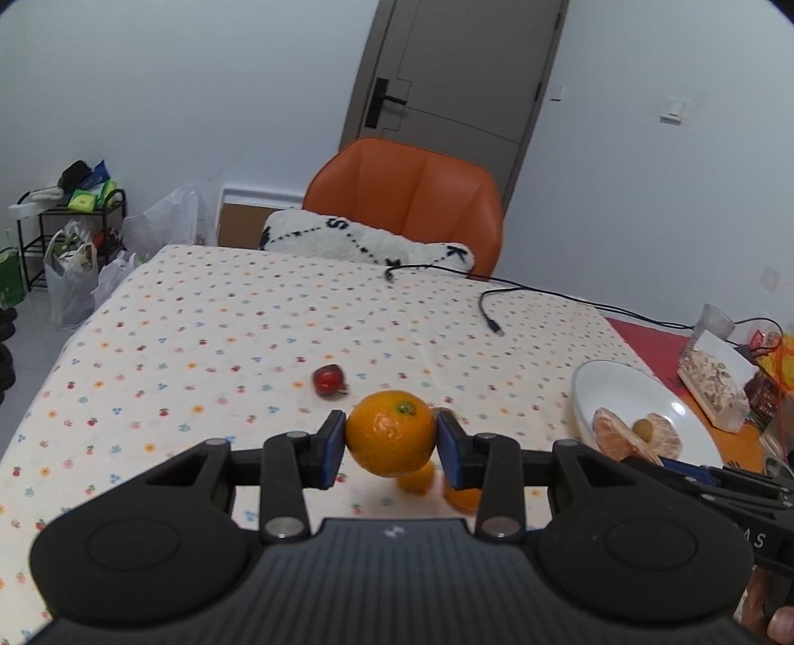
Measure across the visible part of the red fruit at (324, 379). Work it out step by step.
Real span ≈ 2.4 cm
Endpoints: (312, 381), (344, 377)
Apparent span = sqrt((344 - 312)^2 + (381 - 377)^2) = 32 px
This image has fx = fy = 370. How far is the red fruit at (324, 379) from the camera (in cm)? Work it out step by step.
Distance from the camera = focal length * real span / apparent span = 370 * 2.4 / 32 = 27.8 cm
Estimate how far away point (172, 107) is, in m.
1.200
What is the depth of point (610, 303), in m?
1.126
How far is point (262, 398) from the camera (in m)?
0.261
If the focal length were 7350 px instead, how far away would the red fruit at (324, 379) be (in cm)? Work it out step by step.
Distance from the camera = focal length * real span / apparent span = 7350 * 2.4 / 32 = 551.2 cm
